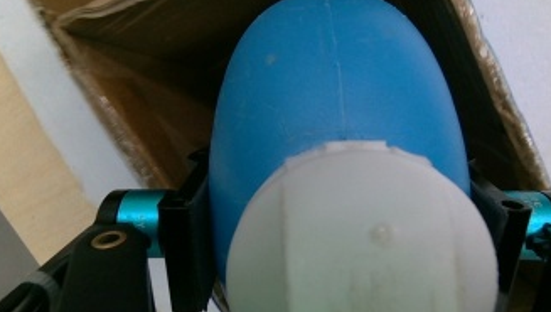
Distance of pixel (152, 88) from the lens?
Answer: 14.1 cm
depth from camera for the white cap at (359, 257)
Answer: 5.3 cm
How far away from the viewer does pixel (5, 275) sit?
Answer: 111.6 cm
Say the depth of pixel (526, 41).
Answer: 24.4 cm
